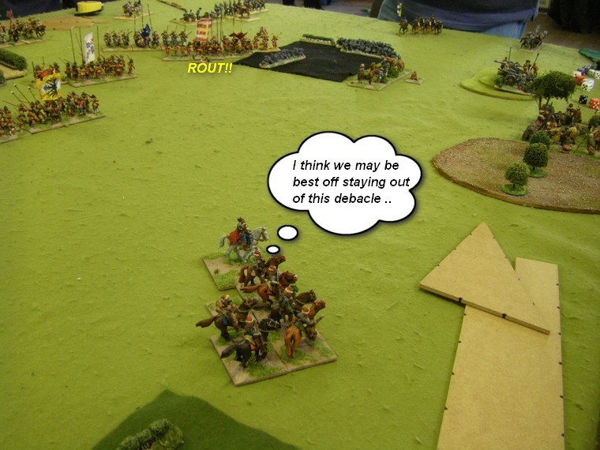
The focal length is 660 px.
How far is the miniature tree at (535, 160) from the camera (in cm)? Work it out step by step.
Opposite edges: (535, 143), (535, 177)
Physical size ≈ 2.9 cm
Size in pixels = 177 - 143 = 34 px
Distance from the camera = focal length · physical size / size in pixels = 660 · 2.9 / 34 = 56.3 cm
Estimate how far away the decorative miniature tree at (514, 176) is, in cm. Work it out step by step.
Opposite edges: (516, 161), (516, 196)
Physical size ≈ 2.7 cm
Size in pixels = 196 - 161 = 35 px
Distance from the camera = focal length · physical size / size in pixels = 660 · 2.7 / 35 = 50.9 cm
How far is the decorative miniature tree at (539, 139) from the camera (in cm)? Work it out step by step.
Opposite edges: (529, 138), (550, 144)
Physical size ≈ 1.9 cm
Size in pixels = √((550 - 529)² + (144 - 138)²) = 22 px
Distance from the camera = focal length · physical size / size in pixels = 660 · 1.9 / 22 = 57.0 cm
